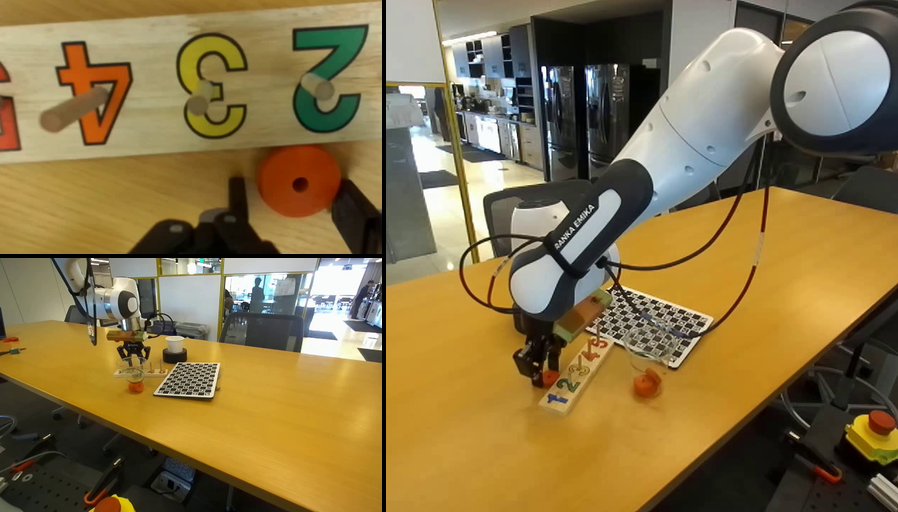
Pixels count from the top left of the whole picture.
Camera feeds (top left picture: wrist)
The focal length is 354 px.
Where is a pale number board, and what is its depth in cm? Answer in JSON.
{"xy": [260, 88], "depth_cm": 13.8}
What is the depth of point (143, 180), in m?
0.17
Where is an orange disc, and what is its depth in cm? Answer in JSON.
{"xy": [299, 167], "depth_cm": 15.3}
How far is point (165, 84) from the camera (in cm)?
13.6
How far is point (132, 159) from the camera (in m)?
0.16
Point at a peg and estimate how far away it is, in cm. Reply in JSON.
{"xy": [199, 102], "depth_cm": 10.9}
